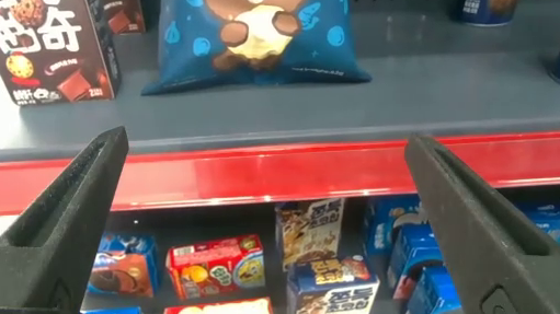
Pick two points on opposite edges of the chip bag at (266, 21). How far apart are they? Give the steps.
Real size ~ 16.0 cm
Edges: (158, 28), (348, 17)
Size in pixels = sqrt((348 - 158)**2 + (28 - 17)**2) = 190 px
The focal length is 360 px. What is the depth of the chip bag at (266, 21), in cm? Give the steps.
Distance from the camera = focal length * real size / size in pixels = 360 * 16.0 / 190 = 30.3 cm
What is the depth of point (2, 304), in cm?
6.6
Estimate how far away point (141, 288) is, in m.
0.622
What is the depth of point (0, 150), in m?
0.274
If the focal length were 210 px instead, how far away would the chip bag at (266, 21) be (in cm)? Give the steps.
Distance from the camera = focal length * real size / size in pixels = 210 * 16.0 / 190 = 17.7 cm
